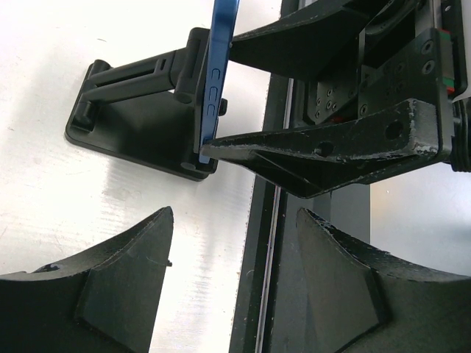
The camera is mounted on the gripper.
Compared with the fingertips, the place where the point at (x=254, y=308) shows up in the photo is lower.
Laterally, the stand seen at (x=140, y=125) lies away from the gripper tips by 7.7 cm left.
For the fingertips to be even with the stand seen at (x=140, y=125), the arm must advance 10.0 cm.
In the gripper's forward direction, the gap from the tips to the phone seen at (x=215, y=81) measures 4.0 cm.
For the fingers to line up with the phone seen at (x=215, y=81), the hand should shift 0.8 cm left.
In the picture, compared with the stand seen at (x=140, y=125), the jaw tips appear lower.
